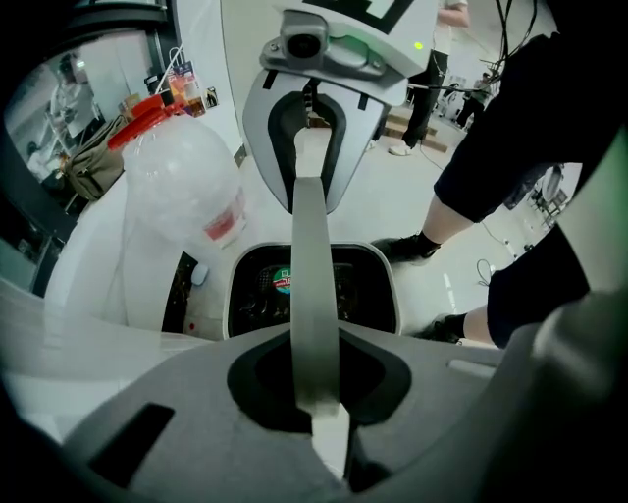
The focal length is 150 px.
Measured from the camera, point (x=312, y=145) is 1000 mm away.
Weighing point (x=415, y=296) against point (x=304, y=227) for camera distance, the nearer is point (x=304, y=227).
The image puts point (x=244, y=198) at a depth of 404 mm.
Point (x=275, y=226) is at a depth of 607 mm.
